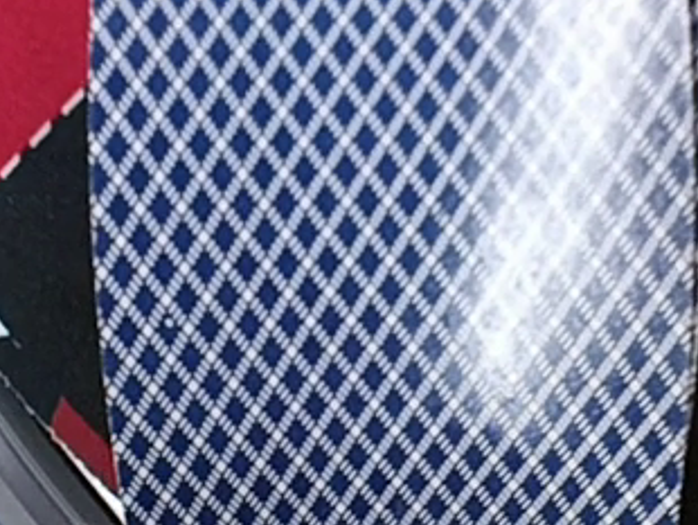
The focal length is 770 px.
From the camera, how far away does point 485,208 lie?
0.240 feet

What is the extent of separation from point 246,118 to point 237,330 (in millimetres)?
21

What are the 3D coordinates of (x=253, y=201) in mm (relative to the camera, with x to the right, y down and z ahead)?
(-9, -6, 76)

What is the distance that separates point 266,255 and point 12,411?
3.75 inches

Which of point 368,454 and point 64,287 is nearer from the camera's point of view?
point 368,454

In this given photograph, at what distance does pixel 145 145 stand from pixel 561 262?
43 millimetres

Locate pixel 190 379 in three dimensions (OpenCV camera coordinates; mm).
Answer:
(-17, 12, 78)

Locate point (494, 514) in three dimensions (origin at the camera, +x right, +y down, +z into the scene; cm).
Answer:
(1.5, 2.7, 7.9)

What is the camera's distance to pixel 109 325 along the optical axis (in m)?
0.08

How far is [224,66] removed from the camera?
0.244ft

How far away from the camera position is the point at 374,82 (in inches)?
2.88

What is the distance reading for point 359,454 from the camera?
0.260 ft

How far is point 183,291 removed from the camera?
0.08 meters

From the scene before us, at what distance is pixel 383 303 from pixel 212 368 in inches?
0.75

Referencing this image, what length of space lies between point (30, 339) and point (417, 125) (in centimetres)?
7.7

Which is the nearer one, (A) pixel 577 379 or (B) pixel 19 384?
(A) pixel 577 379

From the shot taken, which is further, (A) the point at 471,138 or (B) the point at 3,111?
(B) the point at 3,111

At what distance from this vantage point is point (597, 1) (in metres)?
0.07

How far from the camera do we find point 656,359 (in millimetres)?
72

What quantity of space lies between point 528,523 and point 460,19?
0.175 ft

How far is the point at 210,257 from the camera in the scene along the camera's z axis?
7.7 cm
